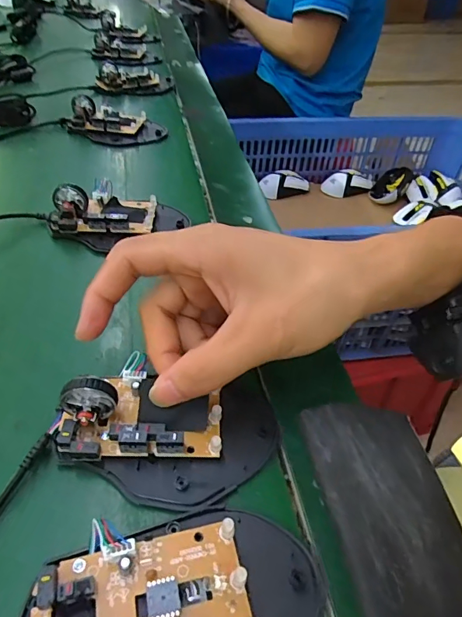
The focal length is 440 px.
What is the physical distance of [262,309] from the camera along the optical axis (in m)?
0.200

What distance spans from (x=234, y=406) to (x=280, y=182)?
0.755m

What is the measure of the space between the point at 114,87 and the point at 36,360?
451 millimetres

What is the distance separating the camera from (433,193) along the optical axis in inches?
36.49

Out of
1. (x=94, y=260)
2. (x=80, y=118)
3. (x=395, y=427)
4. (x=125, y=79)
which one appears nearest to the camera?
(x=395, y=427)

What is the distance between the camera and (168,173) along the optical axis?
1.401 ft

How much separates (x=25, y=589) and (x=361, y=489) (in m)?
0.145

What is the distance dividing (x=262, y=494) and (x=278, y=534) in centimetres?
2.0

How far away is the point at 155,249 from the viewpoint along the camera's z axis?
0.212m

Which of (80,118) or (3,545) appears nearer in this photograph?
(3,545)

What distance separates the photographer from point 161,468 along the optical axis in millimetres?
209

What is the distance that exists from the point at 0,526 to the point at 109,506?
0.045 meters

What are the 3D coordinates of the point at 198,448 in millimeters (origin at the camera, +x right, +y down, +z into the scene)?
(-16, 68, 212)

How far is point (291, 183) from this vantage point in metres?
0.923

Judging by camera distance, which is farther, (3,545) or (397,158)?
(397,158)

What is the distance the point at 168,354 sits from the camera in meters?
0.224

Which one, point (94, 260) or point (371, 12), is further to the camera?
point (371, 12)

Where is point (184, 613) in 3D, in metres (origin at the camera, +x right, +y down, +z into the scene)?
(-0.017, 0.113, 0.163)

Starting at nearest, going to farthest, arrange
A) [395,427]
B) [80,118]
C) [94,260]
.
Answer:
[395,427]
[94,260]
[80,118]

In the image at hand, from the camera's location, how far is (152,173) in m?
0.423

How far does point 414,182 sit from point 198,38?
933 millimetres

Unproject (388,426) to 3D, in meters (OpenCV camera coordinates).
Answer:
(0.086, 0.065, 0.240)

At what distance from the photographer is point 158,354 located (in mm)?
225
